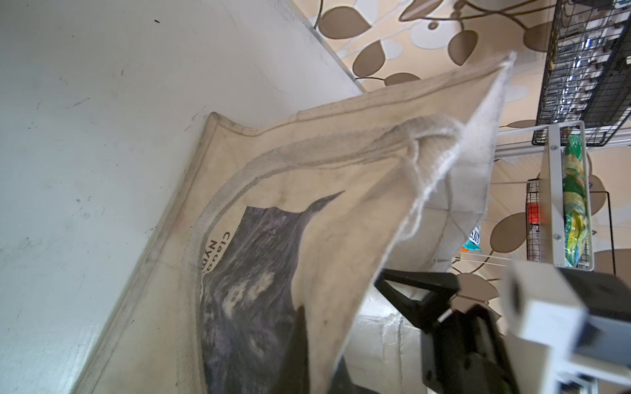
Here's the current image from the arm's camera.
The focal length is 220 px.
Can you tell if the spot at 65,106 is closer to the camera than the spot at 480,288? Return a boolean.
true
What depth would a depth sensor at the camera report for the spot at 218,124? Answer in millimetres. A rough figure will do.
287 millimeters
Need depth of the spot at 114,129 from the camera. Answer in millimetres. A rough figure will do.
214 millimeters
